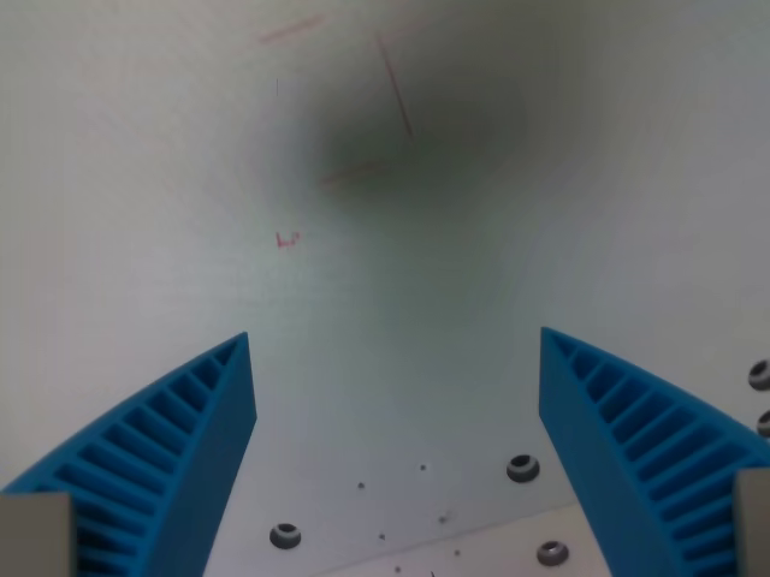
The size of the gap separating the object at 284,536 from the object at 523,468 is 12.0 cm.
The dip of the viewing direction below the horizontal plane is 70°.
